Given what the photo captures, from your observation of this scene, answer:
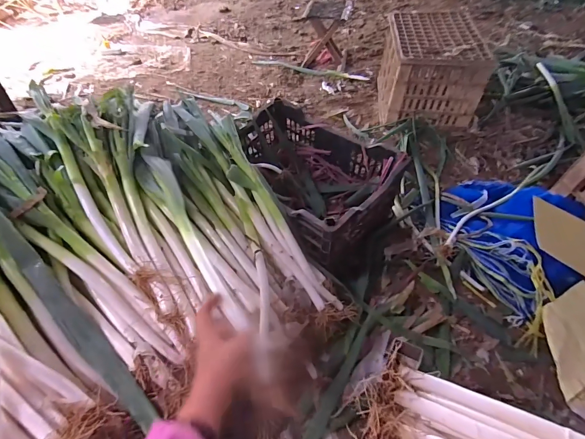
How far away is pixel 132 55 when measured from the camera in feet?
6.133

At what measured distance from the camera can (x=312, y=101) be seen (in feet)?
4.977

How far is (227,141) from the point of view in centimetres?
84.8

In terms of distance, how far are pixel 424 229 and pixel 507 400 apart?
44.4 cm

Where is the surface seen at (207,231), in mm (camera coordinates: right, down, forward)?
(-196, 27, 736)

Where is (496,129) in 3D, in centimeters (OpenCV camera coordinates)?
(81.1, -36.0, 132.8)

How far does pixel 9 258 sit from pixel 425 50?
1.353 meters

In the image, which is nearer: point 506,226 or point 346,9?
point 506,226

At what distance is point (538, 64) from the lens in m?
1.505

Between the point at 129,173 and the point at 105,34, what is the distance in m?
1.961

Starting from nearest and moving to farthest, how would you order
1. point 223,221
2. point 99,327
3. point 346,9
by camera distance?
point 99,327 < point 223,221 < point 346,9

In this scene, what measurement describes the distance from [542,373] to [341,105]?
117.5cm

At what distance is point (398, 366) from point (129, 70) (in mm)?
1970

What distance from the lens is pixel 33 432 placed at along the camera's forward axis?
434mm

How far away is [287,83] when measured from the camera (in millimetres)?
1605

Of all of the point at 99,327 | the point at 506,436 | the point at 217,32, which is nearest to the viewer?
the point at 506,436

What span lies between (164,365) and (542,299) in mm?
849

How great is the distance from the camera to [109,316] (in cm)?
57.6

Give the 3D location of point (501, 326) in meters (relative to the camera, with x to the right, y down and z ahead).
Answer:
(0.504, 0.256, 0.834)

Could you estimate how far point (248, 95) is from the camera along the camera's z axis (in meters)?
1.571

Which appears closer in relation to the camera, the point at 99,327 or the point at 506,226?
the point at 99,327

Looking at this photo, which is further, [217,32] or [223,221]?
[217,32]

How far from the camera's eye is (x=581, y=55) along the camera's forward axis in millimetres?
1829
